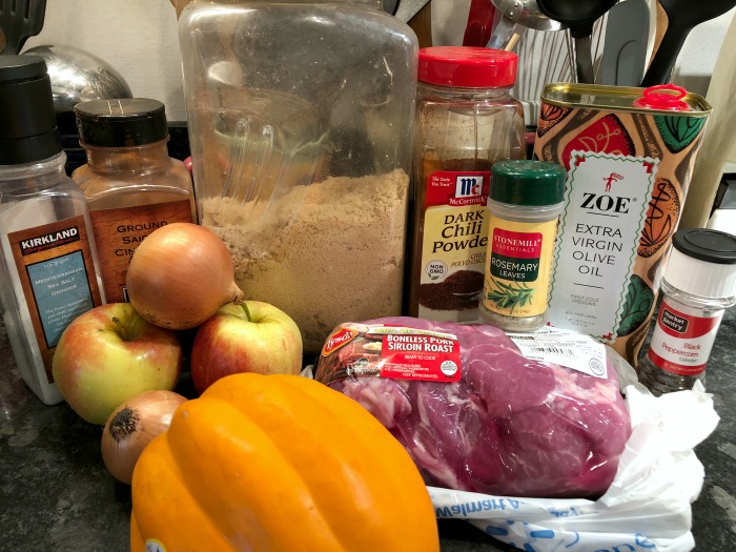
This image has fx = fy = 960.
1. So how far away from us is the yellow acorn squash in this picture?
0.464 m
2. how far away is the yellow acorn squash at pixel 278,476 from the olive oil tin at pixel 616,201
0.285 m
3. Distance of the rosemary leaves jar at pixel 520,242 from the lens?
0.600 m
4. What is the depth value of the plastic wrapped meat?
0.550 m
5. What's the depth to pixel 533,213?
0.593 m
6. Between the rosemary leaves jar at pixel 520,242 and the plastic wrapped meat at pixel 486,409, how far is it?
0.113 m
